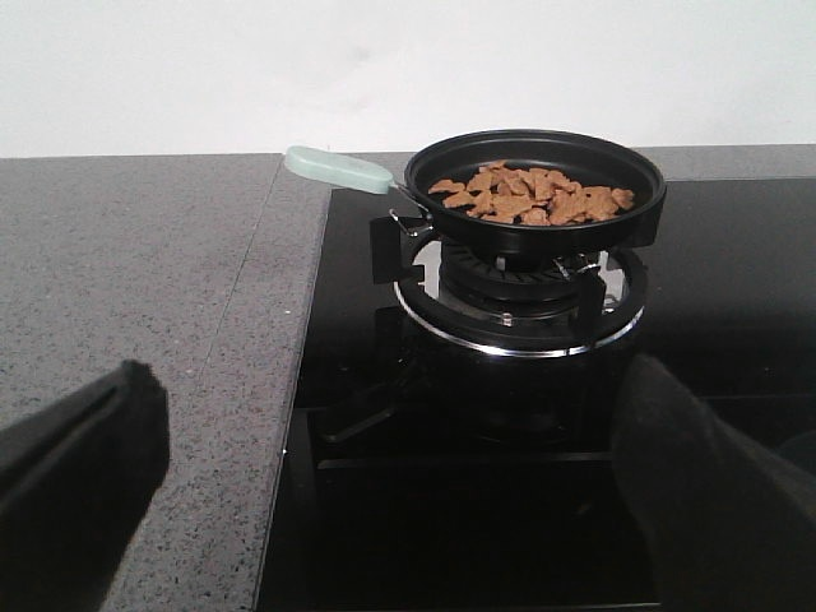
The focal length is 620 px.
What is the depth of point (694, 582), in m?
0.08
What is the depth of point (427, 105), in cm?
66.0
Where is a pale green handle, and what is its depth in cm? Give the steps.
Location: (315, 165)
Opposite edges: (286, 156), (394, 183)
Apparent size = √((394 - 286)² + (183 - 156)²) = 111 px
True size ≈ 6.4 cm
Depth = focal length · true size / apparent size = 620 · 6.4 / 111 = 35.7 cm
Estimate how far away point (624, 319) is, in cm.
40.2
